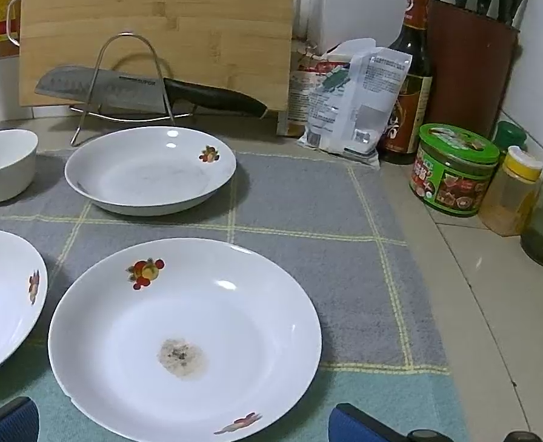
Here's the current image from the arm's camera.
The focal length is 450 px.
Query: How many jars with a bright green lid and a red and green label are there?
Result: Just one.
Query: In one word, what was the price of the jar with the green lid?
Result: Unknown
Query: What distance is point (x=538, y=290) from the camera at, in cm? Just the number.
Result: 43
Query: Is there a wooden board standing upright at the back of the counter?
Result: Yes, a wooden board is standing upright at the back.
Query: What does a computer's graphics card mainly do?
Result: It processes and produces the images shown on the screen.
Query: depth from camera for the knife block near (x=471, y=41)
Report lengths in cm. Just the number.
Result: 51
